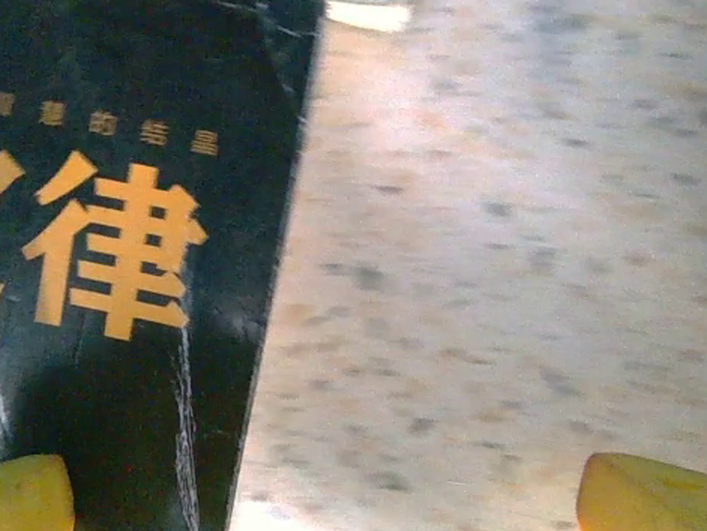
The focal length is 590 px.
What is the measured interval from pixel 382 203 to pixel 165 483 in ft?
0.204

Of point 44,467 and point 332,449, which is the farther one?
point 332,449

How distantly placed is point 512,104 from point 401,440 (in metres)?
0.063

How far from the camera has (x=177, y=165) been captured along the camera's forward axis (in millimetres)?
95

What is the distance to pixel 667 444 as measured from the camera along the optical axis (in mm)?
111

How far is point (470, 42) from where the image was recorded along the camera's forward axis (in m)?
0.104

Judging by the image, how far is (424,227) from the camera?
0.106 meters

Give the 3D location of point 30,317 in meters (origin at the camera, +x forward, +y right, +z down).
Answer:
(0.093, -0.053, 0.009)

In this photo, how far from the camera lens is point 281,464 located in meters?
0.107

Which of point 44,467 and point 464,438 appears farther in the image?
point 464,438

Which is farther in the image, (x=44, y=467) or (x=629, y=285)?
(x=629, y=285)

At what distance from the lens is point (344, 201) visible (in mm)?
105

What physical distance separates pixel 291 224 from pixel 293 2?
0.037m

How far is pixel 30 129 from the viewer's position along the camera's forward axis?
0.091 metres

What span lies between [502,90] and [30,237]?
84 mm

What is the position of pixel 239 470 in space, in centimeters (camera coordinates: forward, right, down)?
(10.5, -2.1, 3.7)

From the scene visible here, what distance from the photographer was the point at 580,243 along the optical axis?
108mm

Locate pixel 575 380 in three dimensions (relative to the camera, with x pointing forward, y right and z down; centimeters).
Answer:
(10.9, 4.0, 2.1)

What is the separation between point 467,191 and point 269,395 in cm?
5.1

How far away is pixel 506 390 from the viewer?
108mm
